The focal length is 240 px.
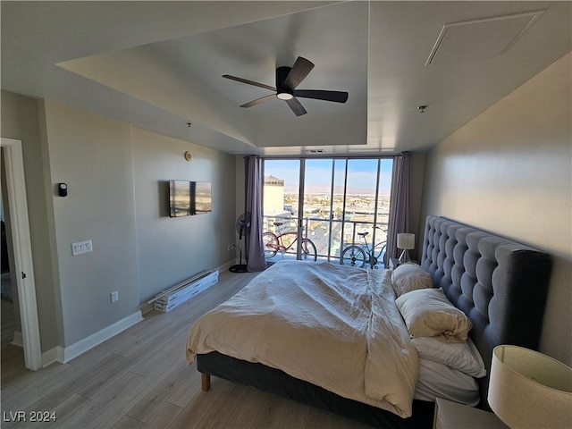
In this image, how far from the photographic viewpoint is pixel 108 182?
2.61 metres

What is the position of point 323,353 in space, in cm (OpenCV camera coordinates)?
(25, 95, 164)

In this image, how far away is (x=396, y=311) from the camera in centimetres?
210

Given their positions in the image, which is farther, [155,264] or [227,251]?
[227,251]

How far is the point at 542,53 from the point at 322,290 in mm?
2239

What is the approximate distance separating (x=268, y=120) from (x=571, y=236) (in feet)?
12.1

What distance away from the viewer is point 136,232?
304 cm

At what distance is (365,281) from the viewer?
2.82 metres

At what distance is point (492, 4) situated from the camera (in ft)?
2.68

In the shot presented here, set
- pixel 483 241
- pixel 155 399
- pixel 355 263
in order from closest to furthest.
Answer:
1. pixel 483 241
2. pixel 155 399
3. pixel 355 263

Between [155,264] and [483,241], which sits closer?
[483,241]

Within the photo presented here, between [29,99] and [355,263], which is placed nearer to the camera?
[29,99]

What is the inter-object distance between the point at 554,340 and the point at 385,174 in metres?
3.77

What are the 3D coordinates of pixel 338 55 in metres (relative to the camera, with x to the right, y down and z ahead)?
(0.46, -1.39, 2.11)

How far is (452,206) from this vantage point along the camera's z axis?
2.59 meters

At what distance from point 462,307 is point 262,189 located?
13.5 ft

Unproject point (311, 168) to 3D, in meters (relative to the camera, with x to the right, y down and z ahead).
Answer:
(0.54, -0.97, 5.08)

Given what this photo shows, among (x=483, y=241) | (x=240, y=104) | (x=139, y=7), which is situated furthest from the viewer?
(x=240, y=104)

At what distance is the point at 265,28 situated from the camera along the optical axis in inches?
69.4

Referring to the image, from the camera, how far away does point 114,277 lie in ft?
8.99

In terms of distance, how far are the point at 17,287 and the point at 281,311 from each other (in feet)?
7.94

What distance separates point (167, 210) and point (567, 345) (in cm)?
394

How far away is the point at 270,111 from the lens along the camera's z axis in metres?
3.71
